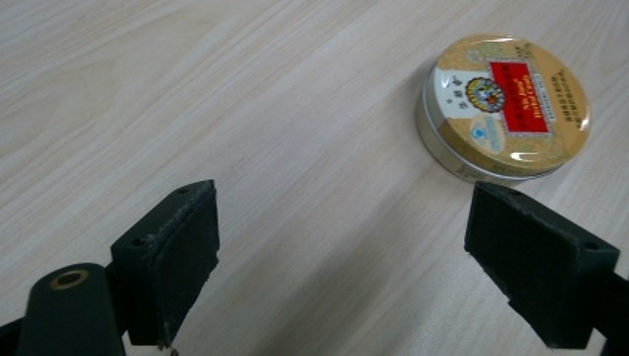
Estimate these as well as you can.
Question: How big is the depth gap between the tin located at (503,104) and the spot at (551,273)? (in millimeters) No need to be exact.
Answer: 70 mm more distance.

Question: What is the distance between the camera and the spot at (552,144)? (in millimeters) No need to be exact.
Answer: Estimated at 131 mm.

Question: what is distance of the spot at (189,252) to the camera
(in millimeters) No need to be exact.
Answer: I'd estimate 75 mm.

